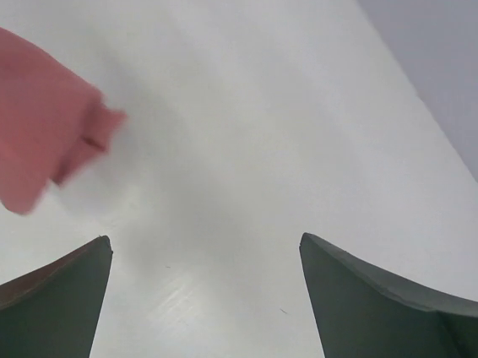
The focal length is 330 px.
the cloth @ 24,122 left or right of hand ... Left
camera range to the cloth @ 24,122 ... 22.0 centimetres
